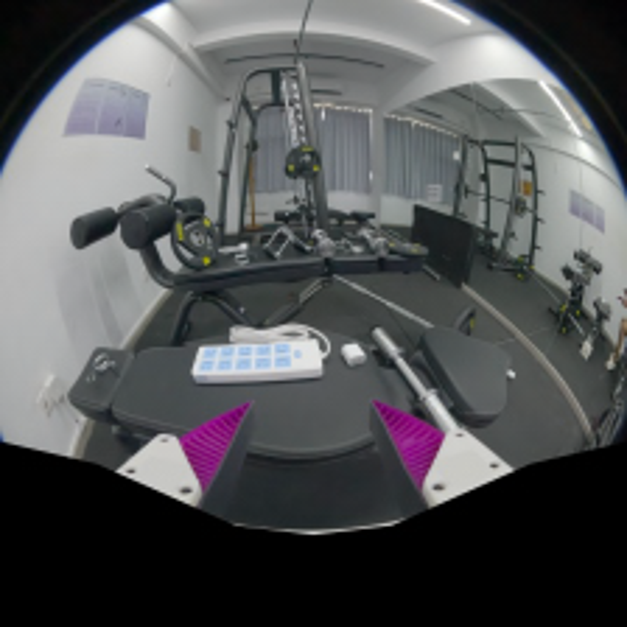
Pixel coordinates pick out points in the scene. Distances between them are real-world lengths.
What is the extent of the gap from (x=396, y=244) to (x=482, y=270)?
8.708ft

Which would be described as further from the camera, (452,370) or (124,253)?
(124,253)

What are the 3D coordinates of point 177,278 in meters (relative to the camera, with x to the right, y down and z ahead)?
(-0.571, -0.143, 0.909)

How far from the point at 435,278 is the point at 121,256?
2784 millimetres

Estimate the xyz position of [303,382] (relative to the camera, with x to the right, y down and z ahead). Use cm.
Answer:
(-2.2, 15.1, 52.1)

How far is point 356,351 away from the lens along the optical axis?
1.858 ft

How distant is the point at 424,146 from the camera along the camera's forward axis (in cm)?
374.6

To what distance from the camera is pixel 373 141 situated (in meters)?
3.612

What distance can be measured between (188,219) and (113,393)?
2.420 feet

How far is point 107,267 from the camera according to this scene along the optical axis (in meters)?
1.062

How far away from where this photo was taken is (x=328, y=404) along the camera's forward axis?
0.468m

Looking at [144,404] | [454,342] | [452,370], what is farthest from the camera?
[454,342]

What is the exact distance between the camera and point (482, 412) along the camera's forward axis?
422 millimetres

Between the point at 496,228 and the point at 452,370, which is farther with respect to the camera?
the point at 496,228

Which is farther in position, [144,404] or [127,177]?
[127,177]

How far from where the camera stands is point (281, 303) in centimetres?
187.2

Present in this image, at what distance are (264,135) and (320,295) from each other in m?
3.447

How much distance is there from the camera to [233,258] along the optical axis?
98.6 cm

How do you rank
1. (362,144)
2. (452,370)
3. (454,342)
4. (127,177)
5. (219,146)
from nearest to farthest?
(452,370), (454,342), (127,177), (219,146), (362,144)

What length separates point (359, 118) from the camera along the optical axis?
3.421m

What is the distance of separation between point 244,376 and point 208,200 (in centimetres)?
333.3

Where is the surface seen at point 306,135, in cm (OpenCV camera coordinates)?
(-6.6, -161.3, 180.5)

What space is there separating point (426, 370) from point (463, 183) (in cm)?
447.7
